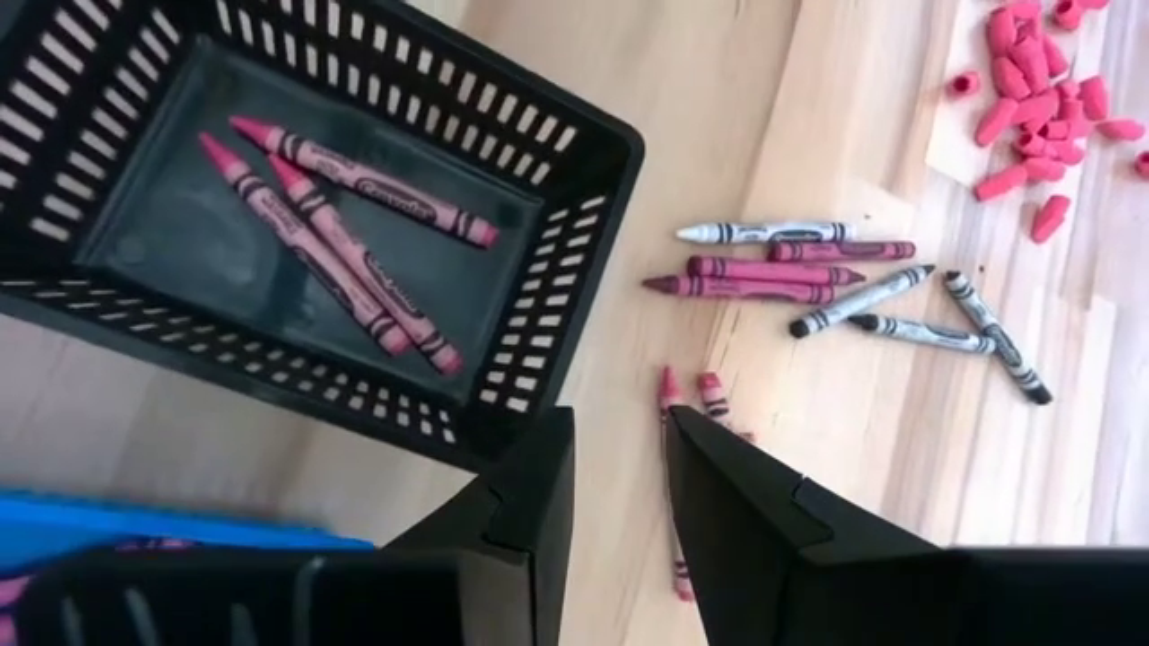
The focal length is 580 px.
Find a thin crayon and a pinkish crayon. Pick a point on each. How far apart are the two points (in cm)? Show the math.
Thin crayon: pixel (313, 205), depth: about 18.9 cm
Pinkish crayon: pixel (300, 151), depth: about 18.9 cm
Difference across the image: about 1.8 cm
Depth difference = 18.9 - 18.9 = 0.0 cm
Distance = sqrt(difference across the image^2 + depth difference^2) = sqrt(1.8^2 + 0.0^2) = 1.8 cm
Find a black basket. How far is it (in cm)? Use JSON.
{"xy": [146, 268], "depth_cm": 17.8}
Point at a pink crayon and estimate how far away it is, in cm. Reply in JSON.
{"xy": [720, 268], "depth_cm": 23.9}
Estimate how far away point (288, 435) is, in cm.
18.9
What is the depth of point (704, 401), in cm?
23.9
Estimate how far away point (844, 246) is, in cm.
26.4
